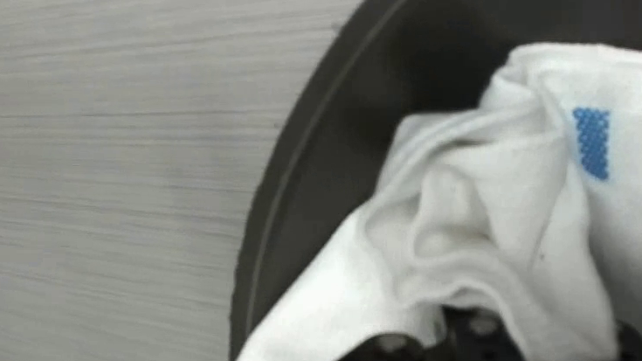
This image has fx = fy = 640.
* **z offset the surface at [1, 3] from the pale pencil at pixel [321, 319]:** not in frame
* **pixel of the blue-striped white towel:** [553, 227]
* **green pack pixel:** no green pack in this image
